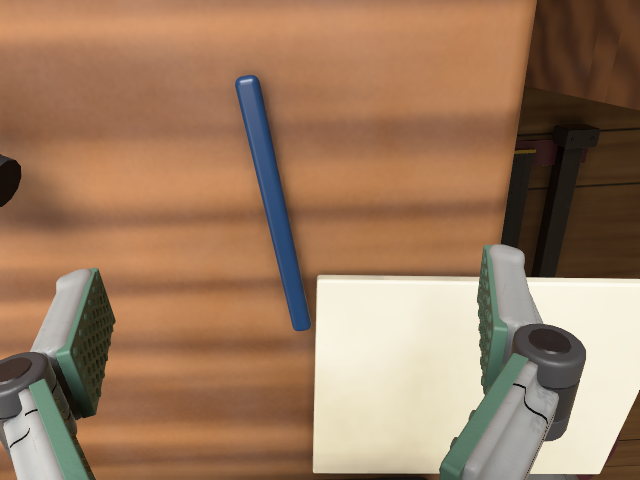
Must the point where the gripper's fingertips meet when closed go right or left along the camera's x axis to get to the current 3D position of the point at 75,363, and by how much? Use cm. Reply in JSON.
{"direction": "left", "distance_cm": 5.6}

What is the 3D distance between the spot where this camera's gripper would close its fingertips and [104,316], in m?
0.07

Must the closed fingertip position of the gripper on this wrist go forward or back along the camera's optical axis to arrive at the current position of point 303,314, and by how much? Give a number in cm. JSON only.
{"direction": "forward", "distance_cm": 9.3}

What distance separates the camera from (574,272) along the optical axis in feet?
3.64

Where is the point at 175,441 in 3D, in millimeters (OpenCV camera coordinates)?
(-107, 149, 308)

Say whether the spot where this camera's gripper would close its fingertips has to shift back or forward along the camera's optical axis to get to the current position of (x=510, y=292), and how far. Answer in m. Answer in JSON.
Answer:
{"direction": "back", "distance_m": 0.036}

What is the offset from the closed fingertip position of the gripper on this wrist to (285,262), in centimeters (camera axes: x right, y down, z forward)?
(-0.9, -0.4, 7.8)

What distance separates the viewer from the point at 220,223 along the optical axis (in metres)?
0.23

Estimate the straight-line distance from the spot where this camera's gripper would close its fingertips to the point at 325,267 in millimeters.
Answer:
90

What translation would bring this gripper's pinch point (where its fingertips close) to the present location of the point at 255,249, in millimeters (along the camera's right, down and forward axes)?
(-27, -11, 83)

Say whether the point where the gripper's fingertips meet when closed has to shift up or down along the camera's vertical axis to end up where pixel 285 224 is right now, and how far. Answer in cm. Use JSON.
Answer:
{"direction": "up", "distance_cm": 2.5}

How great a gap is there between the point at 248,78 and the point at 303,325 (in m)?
0.14

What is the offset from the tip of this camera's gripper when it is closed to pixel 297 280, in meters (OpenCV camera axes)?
(-0.003, 0.007, 0.083)

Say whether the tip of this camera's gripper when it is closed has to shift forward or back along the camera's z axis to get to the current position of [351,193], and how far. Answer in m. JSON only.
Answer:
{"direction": "forward", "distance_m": 0.069}

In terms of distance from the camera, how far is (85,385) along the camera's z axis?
0.382 feet

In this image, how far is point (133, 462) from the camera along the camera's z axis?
1.041ft

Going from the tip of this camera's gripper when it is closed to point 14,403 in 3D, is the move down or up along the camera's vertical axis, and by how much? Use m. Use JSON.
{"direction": "down", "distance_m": 0.022}

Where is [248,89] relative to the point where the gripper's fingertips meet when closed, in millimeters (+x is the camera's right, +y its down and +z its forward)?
(-23, -87, 38)
